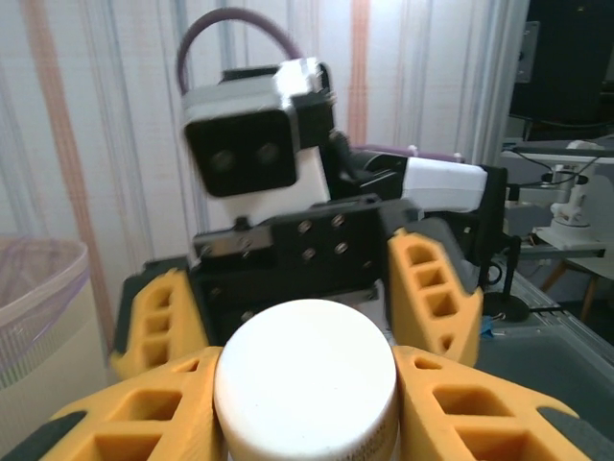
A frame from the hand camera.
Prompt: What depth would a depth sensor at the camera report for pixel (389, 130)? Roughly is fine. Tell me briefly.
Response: The depth of pixel (389, 130) is 699 mm.

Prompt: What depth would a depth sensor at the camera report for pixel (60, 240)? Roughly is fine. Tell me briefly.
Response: The depth of pixel (60, 240) is 585 mm.

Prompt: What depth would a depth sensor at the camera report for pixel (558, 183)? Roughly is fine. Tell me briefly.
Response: The depth of pixel (558, 183) is 797 mm.

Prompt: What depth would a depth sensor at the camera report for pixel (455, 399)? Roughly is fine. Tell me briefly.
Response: The depth of pixel (455, 399) is 71 mm.

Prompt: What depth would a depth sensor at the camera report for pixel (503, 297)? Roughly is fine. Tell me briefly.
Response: The depth of pixel (503, 297) is 903 mm.

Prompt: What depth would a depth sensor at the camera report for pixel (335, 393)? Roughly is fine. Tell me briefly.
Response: The depth of pixel (335, 393) is 71 mm.

